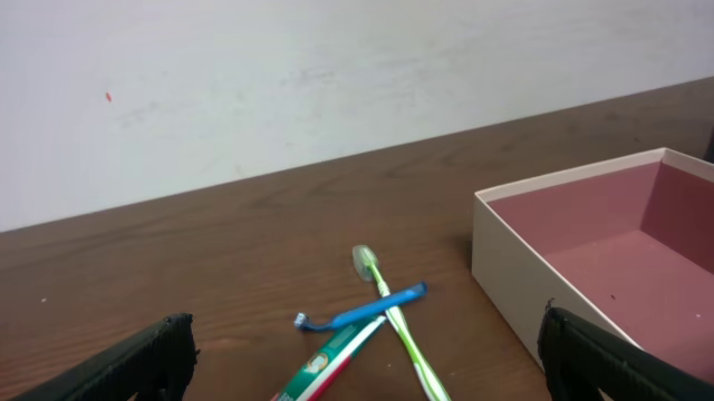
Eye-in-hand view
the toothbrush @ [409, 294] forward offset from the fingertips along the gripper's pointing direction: 177 millimetres
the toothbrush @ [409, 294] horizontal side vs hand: right
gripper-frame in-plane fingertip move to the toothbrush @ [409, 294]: right: 43 millimetres and down: 139 millimetres
